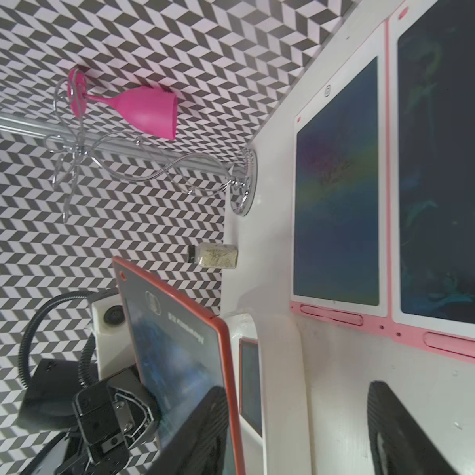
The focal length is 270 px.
(1) How far forward is the tablet @ x=339, y=282, measured from the fingertips along where the gripper points?
[1] 3.5 inches
[2] 7.1 inches
Solution: 2
(2) Looking at the image, how far left or right of the fingertips is the tablet @ x=339, y=282?
[1] right: 2.8 inches
[2] left: 2.8 inches
Solution: 1
